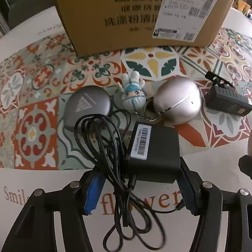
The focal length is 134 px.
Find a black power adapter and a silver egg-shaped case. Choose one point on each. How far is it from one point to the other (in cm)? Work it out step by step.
Black power adapter: pixel (153, 149), depth ≈ 10.4 cm
Silver egg-shaped case: pixel (178, 101), depth ≈ 13.2 cm
Gap in the image plane ≈ 5.2 cm
Depth gap = 13.2 − 10.4 = 2.8 cm
Distance = √(gap in the image plane² + depth gap²) = √(5.2² + 2.8²) = 5.9 cm
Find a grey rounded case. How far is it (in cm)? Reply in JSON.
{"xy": [87, 105], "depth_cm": 13.0}
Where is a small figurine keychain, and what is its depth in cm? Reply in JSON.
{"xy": [132, 95], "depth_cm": 13.7}
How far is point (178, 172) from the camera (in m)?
0.095
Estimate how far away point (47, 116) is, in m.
0.154
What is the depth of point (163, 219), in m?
0.125
